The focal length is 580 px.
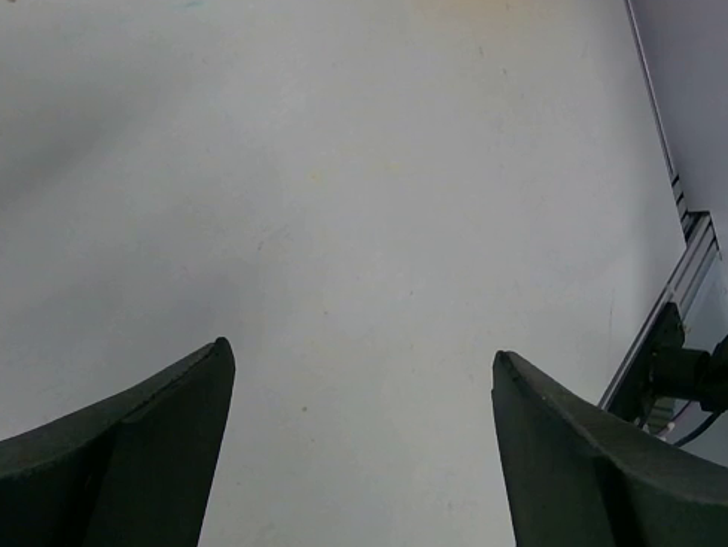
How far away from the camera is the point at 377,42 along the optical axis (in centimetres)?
42.4

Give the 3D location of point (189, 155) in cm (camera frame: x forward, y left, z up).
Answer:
(33.2, 9.7, 6.6)

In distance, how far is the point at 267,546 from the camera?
36.6 cm

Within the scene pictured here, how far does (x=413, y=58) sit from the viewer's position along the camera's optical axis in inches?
17.63

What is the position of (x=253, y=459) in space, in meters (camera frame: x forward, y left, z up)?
(0.359, 0.068, -0.115)

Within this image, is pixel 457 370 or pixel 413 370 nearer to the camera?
pixel 413 370

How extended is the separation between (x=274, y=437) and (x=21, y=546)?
0.313m

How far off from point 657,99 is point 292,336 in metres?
0.669

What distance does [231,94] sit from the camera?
1.143 feet

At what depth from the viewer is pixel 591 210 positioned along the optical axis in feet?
2.074

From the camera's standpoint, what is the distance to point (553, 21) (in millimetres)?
577

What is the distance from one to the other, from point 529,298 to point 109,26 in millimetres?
410

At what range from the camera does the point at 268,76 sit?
365 mm

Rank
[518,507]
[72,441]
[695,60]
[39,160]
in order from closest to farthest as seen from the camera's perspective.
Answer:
1. [72,441]
2. [518,507]
3. [39,160]
4. [695,60]

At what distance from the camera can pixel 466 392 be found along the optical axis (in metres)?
0.494

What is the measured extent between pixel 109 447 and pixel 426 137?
15.95 inches

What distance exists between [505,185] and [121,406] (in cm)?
46.9

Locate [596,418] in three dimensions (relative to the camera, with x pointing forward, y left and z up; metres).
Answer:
(0.097, -0.040, -0.025)

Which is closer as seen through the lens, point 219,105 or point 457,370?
point 219,105

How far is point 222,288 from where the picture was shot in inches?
13.61

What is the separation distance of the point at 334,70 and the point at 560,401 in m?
0.339

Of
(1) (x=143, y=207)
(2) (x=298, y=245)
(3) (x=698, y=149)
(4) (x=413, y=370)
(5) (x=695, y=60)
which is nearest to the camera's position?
(1) (x=143, y=207)

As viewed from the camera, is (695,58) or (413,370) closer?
(413,370)
